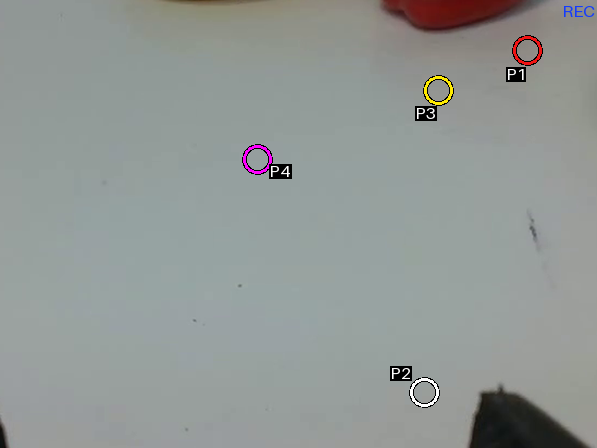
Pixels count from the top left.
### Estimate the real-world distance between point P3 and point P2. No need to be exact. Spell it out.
Seventeen centimetres

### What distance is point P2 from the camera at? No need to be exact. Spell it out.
Thirty centimetres

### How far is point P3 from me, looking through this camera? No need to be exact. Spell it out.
Forty-three centimetres

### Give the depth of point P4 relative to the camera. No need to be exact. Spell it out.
Thirty-nine centimetres

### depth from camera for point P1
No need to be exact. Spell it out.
Forty-five centimetres

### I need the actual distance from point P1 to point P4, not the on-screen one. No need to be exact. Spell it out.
Fourteen centimetres

